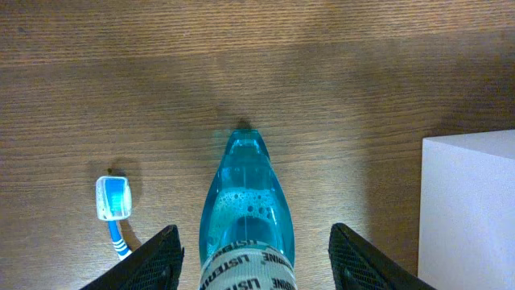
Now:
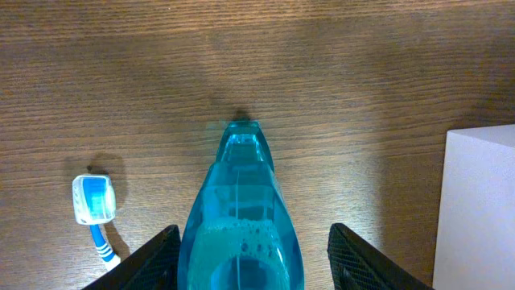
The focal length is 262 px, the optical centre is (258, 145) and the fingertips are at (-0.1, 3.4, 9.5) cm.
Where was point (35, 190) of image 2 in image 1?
[61, 190]
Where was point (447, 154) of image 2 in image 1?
[423, 159]
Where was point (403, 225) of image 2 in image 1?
[388, 223]
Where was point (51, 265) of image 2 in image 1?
[70, 260]
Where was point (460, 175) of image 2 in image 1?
[436, 177]
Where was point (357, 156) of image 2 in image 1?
[345, 161]
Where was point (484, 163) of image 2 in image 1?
[456, 166]
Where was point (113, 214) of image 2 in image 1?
[129, 212]
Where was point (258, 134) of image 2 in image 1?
[259, 139]
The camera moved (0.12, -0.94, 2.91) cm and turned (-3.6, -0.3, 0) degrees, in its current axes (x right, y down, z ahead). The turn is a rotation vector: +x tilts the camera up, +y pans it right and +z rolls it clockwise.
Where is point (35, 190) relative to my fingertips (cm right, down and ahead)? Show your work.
Same point in image 1: (61, 190)
Lens distortion: small
Corrected for the turn = (61, 190) rotated by (3.6, 0.3, 0) degrees = (65, 173)
Shift in x = 65 − 35 = 30 px
Pixels from centre = 65 − 258 = -193 px
Depth = (focal length × move right − pixels from centre × move ahead) ÷ shift = (262 × 0.12 − (-193) × 2.91) ÷ 30 = (31.44 − (-561.63)) ÷ 30 = 593.07 ÷ 30 = 19.8 cm
Right of the camera = (x − centre x) × depth ÷ focal length = (35 − 258) × 19.8 ÷ 262 = -16.9 cm
Down from the camera = (y − centre y) × depth ÷ focal length = (190 − 145) × 19.8 ÷ 262 = 3.4 cm
From the fingertips = (right, down, depth) − fingertips = (-16.9, 3.4, 19.8) − (-0.1, 3.4, 9.5) = (-16.8, 0.0, 10.3) cm
Between the fingers? no
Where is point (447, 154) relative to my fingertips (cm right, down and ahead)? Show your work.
Same point in image 1: (423, 159)
Lens distortion: small
Corrected for the turn = (423, 159) rotated by (3.6, 0.3, 0) degrees = (425, 143)
Shift in x = 425 − 447 = -22 px
Pixels from centre = 425 − 258 = 167 px
Depth = (focal length × move right − pixels from centre × move ahead) ÷ shift = (262 × 0.12 − 167 × 2.91) ÷ (-22) = (31.44 − 485.97) ÷ (-22) = -454.53 ÷ (-22) = 20.7 cm
Right of the camera ≈ 15.1 cm
Down from the camera ≈ 0.7 cm
From the fingertips = (right, down, depth) − fingertips = (15.1, 0.7, 20.7) − (-0.1, 3.4, 9.5) = (15.2, -2.7, 11.2) cm
Between the fingers? no
